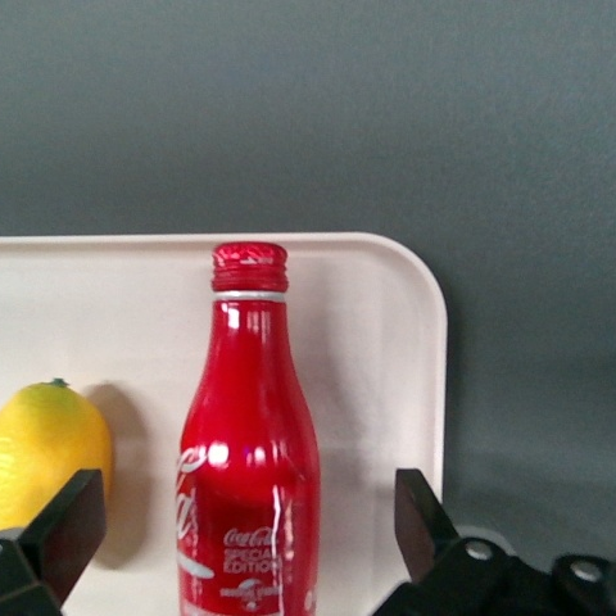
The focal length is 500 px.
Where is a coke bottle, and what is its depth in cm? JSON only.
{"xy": [247, 449], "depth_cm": 15.8}
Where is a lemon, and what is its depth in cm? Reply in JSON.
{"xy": [36, 454], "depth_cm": 17.6}
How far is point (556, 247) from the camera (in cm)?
19.2
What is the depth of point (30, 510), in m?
0.17
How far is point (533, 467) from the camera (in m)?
0.19
